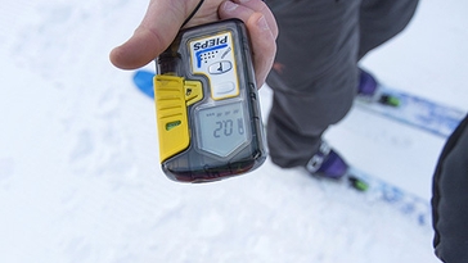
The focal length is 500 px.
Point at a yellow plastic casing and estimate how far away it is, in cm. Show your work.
Location: (174, 112)
Opposite edges: (169, 158), (176, 76)
Span in the image = sqrt((176 - 169)**2 + (158 - 76)**2) = 82 px
Actual span ~ 6.0 cm
Depth = focal length * actual span / span in the image = 500 * 6.0 / 82 = 36.6 cm
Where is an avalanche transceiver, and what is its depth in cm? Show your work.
Location: (208, 104)
Opposite edges: (208, 25), (208, 180)
Span in the image = 180 - 25 = 155 px
Actual span ~ 11.2 cm
Depth = focal length * actual span / span in the image = 500 * 11.2 / 155 = 36.1 cm
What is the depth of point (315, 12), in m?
0.524
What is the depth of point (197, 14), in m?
0.365
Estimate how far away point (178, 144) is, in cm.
35.3
